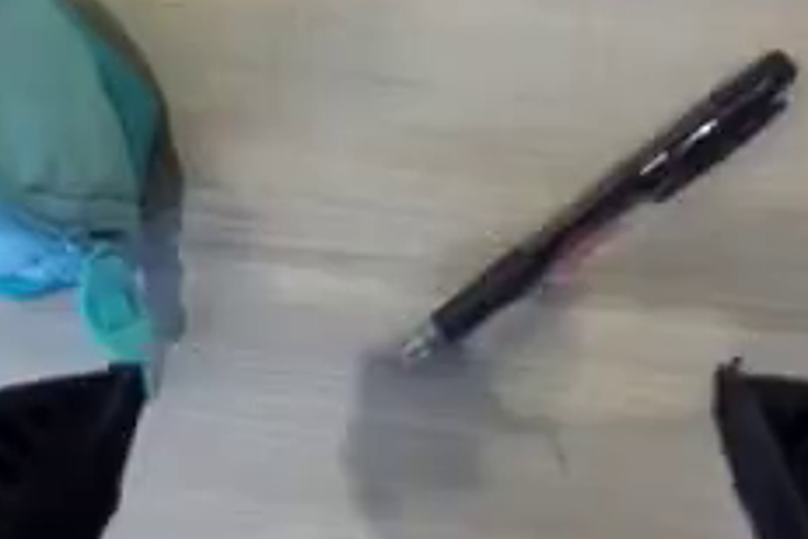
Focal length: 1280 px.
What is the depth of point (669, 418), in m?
0.38
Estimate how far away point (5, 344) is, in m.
0.40
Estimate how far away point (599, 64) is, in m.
0.38
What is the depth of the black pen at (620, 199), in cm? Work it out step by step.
Physical span ≈ 14.1 cm
Edge pixels: (407, 359), (796, 67)
Span in the image = √((796 − 407)² + (359 − 67)²) = 486 px
Distance from the camera = focal length × physical span / span in the image = 1280 × 14.1 / 486 = 37.1 cm
